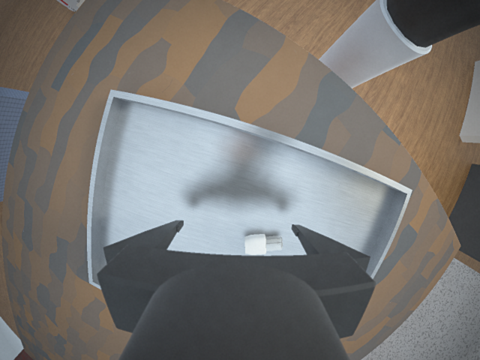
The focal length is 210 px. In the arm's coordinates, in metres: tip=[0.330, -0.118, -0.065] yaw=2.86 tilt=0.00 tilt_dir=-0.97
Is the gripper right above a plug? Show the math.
Plug: at (262, 244)
Spot straight below the gripper: (237, 216)
Offset right in the image ≈ 0.022 m
Offset up in the image ≈ -0.022 m
Image right, in the arm's axes = (cos(yaw), sin(yaw)) = (cos(2.86), sin(2.86)) = (-0.961, 0.278)
Image up, in the arm's axes = (-sin(yaw), cos(yaw)) = (-0.278, -0.961)
Move = offset right × image right + offset up × image up = 0.022 × (-0.961, 0.278) + (-0.022) × (-0.278, -0.961) = (-0.015, 0.027) m
Target = tip + move = (0.330, -0.118) + (-0.015, 0.027) = (0.315, -0.091) m
Distance to move = √((-0.015)² + 0.027²) = 0.031 m
Lined up (within 0.02 m)? 0.031 ≥ 0.02, so no
